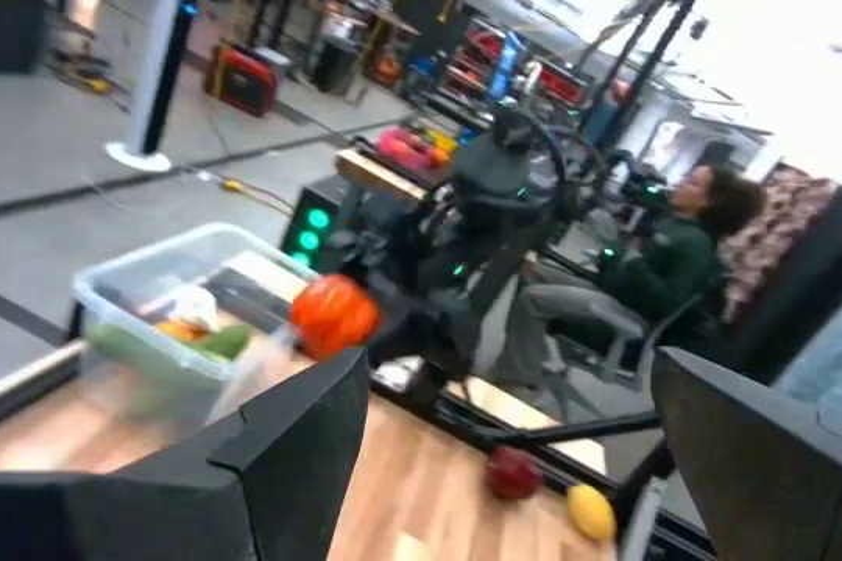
How far do the fingertips need to slide left or right to match up with the ribbed orange plastic tomato near column 334, row 310?
(a) right: 13 centimeters (b) left: 13 centimeters
Answer:
(b)
From the tips of the fingers, how far forward along the approach axis is the ribbed orange plastic tomato near column 334, row 310?
(a) 31 centimeters (b) 65 centimeters
Answer:
(a)
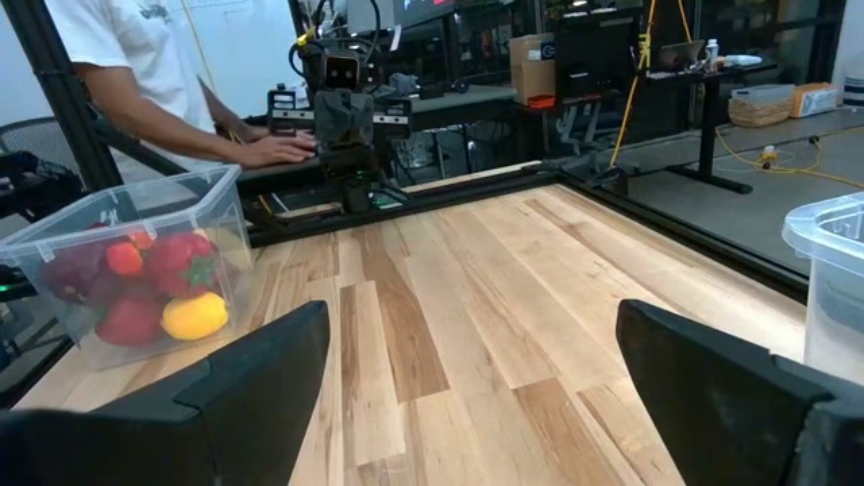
How far do the fingertips need to slide left or right to match up with the small red tomato near column 124, row 257?
(a) left: 31 centimeters (b) right: 31 centimeters
Answer:
(a)
From the tips of the fingers, how far forward along the approach axis is the lemon near column 193, row 316?
(a) 44 centimeters (b) 31 centimeters
Answer:
(b)
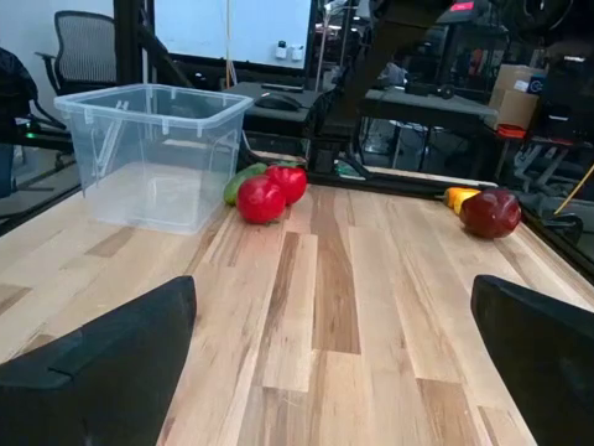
How far do the fingertips need to slide left or right to match up with the red tomato near column 261, row 197?
(a) right: 7 centimeters (b) left: 7 centimeters
Answer:
(b)
From the tips of the fingers, how far forward along the approach axis is the red tomato near column 261, row 197?
(a) 19 centimeters (b) 42 centimeters (c) 92 centimeters
Answer:
(b)
